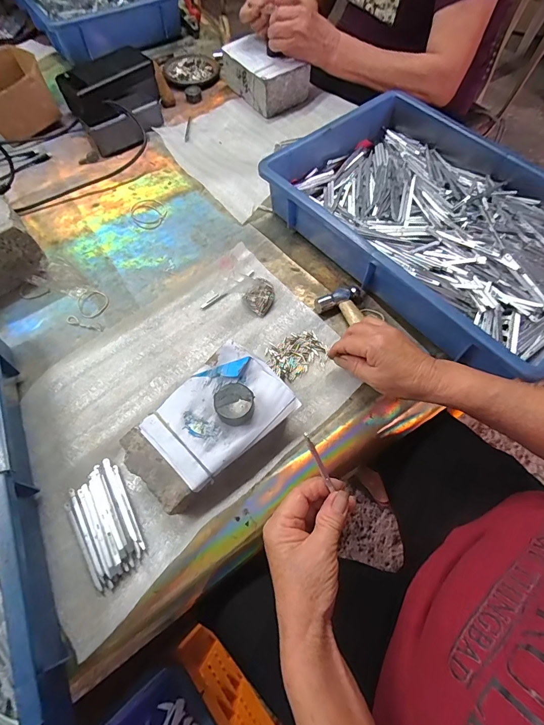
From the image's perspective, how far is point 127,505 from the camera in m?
0.357

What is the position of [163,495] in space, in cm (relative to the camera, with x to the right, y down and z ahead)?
(-10.0, 12.2, 33.0)

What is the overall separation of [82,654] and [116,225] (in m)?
0.511

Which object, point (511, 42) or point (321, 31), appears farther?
point (511, 42)

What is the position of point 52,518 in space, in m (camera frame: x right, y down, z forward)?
(-0.215, 0.154, 0.352)

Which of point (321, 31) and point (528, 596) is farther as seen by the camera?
point (321, 31)

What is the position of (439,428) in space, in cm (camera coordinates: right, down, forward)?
(22.3, 8.8, 47.9)

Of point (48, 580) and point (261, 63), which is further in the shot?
point (261, 63)

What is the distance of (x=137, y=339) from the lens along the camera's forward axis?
43.8 centimetres

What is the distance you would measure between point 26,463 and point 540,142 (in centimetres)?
184.7

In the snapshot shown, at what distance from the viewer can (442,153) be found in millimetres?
548

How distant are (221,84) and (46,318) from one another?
57.5 cm

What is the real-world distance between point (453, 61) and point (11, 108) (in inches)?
29.09

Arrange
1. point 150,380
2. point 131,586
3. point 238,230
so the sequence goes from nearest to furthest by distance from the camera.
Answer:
1. point 131,586
2. point 150,380
3. point 238,230

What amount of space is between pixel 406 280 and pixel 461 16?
51.9 centimetres

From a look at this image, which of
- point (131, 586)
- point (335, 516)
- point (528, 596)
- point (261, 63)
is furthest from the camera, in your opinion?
point (261, 63)

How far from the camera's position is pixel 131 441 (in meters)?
0.351

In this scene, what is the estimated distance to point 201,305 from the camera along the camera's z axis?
1.542 feet

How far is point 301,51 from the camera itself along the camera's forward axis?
23.60 inches

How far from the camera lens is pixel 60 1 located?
30.86 inches

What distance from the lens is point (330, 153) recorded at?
0.562 metres

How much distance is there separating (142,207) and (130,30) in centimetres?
47.6

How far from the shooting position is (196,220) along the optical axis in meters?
0.546
